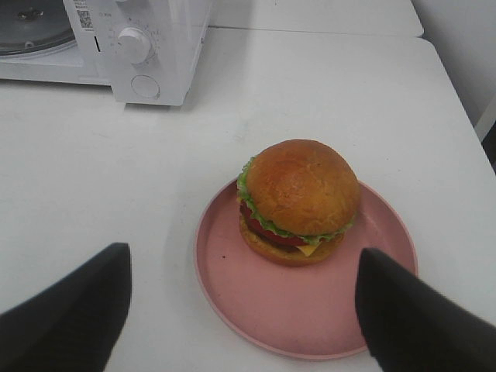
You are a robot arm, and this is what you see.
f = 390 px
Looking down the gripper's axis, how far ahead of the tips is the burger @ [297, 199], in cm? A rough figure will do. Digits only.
20
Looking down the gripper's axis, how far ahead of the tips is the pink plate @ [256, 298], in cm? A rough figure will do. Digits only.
19
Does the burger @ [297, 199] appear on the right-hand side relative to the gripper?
yes
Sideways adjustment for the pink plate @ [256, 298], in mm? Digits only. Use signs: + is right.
11
